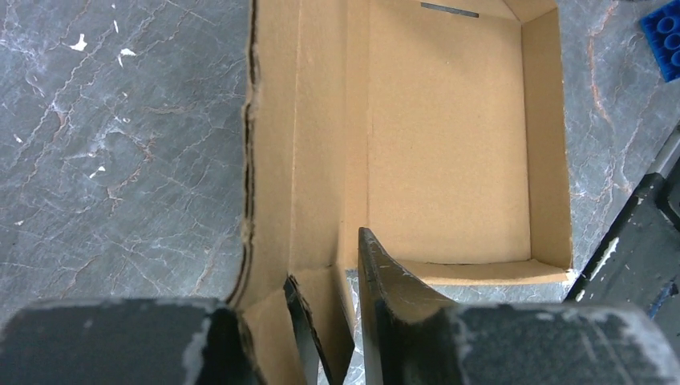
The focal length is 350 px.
Operator: If the fingertips moved straight toward the blue block located at (x=659, y=23) and could travel 900 mm, would they fall short of it? Yes or no?
Robot: no
Operator: which way do i move the gripper sideways to get away from the box located at (x=404, y=114)?
Robot: left
Operator: In the image, is the blue block located at (x=659, y=23) down or up with respect to the box located at (x=404, y=114)?
Robot: up
